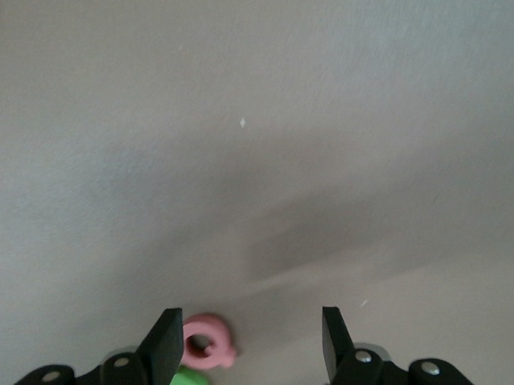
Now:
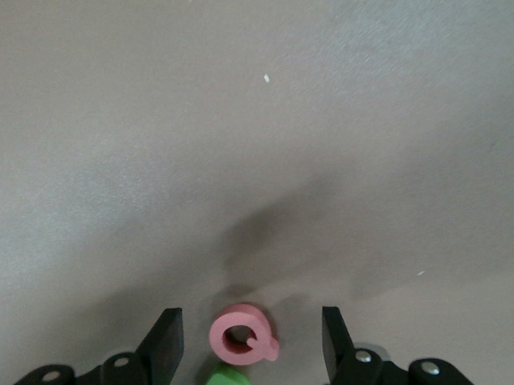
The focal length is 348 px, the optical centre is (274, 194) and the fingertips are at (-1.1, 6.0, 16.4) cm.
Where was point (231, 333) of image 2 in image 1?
[193, 340]
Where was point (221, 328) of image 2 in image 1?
[185, 334]
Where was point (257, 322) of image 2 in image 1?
[217, 332]
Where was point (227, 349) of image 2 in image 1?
[189, 354]
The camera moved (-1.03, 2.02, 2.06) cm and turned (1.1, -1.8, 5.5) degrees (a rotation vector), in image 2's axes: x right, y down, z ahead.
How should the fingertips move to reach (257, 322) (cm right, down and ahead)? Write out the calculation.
Same point in image 1: (217, 332)
Lens distortion: small
Corrected for the turn = (217, 332) rotated by (-1.1, 1.8, -5.5) degrees = (242, 344)
Shift in y = 344 - 322 = 22 px
Pixels from centre = 344 - 194 = 150 px
Depth = (focal length * move down - pixels from centre * move ahead) / shift = (348 * 2.02 - 150 * 2.06) / 22 = (702.96 - 309) / 22 = 393.96 / 22 = 17.9 cm
Right of the camera = (x - centre x) * depth / focal length = (257 - 274) * 17.9 / 348 = -0.9 cm
Down from the camera = (y - centre y) * depth / focal length = (322 - 194) * 17.9 / 348 = 6.6 cm
Offset = (right, down, depth) - fingertips = (-0.9, 6.6, 17.9) - (-1.1, 6.0, 16.4) = (0.2, 0.6, 1.5) cm
Would closing now pinch that exact spot? maybe
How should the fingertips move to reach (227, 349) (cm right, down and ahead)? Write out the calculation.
Same point in image 1: (189, 354)
Lens distortion: small
Corrected for the turn = (189, 354) rotated by (-1.1, 1.8, -5.5) degrees = (216, 368)
Shift in y = 368 - 349 = 19 px
Pixels from centre = 368 - 194 = 174 px
Depth = (focal length * move down - pixels from centre * move ahead) / shift = (348 * 2.02 - 174 * 2.06) / 19 = (702.96 - 358.44) / 19 = 344.52 / 19 = 18.1 cm
Right of the camera = (x - centre x) * depth / focal length = (227 - 274) * 18.1 / 348 = -2.4 cm
Down from the camera = (y - centre y) * depth / focal length = (349 - 194) * 18.1 / 348 = 8.1 cm
Offset = (right, down, depth) - fingertips = (-2.4, 8.1, 18.1) - (-1.1, 6.0, 16.4) = (-1.3, 2.1, 1.7) cm
Would closing now pinch that exact spot? no
